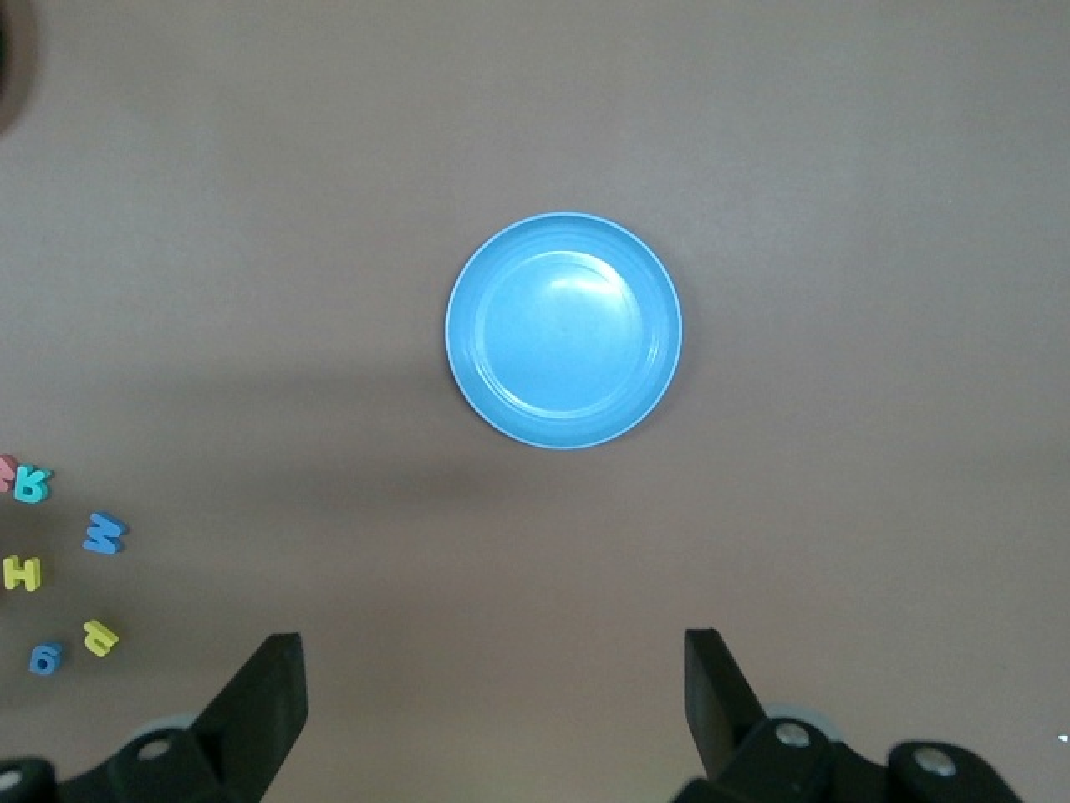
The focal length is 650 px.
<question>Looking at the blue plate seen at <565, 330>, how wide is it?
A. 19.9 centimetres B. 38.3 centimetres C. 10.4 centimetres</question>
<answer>A</answer>
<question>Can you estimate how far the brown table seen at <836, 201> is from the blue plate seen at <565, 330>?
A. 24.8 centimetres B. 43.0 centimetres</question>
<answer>A</answer>
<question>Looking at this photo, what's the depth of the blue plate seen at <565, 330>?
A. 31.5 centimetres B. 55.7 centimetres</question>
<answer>B</answer>
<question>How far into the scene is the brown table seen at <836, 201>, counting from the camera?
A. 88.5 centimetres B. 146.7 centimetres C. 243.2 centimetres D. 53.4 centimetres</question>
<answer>D</answer>
